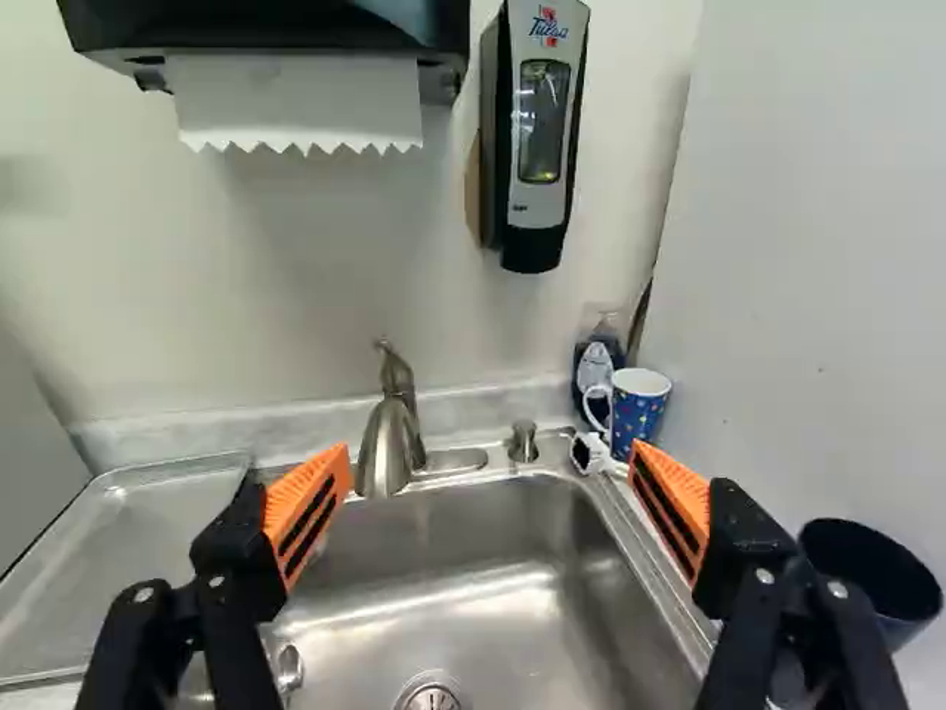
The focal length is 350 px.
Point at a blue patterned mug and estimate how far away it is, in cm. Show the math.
Location: (636, 416)
Edges: (610, 378), (653, 434)
Apparent size = √((653 - 610)² + (434 - 378)²) = 71 px
Actual size ≈ 11.2 cm
Depth = focal length × actual size / apparent size = 350 × 11.2 / 71 = 55.2 cm
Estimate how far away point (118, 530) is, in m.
0.482
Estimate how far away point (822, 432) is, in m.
0.341
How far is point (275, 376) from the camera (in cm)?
58.3
